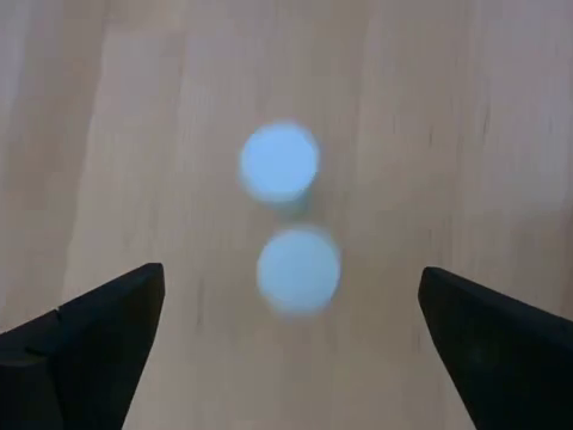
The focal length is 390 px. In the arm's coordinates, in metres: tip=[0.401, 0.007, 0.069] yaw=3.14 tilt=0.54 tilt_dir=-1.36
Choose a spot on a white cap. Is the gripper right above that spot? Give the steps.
White cap: at (297, 264)
Spot straight below the gripper: (295, 286)
Error right in the image ≈ 0.001 m
Error up in the image ≈ 0.007 m
Image right, in the arm's axes = (cos(yaw), sin(yaw)) = (cos(3.14), sin(3.14)) = (-1.000, 0.002)
Image up, in the arm's axes = (-sin(yaw), cos(yaw)) = (-0.002, -1.000)
Move = error right × image right + error up × image up = 0.001 × (-1.000, 0.002) + 0.007 × (-0.002, -1.000) = (-0.001, -0.007) m
Goal = tip + move = (0.401, 0.007) + (-0.001, -0.007) = (0.400, 0.000) m
Distance to move = √((-0.001)² + (-0.007)²) = 0.007 m
Lined up (within 0.02 m)? 0.007 < 0.02, so yes
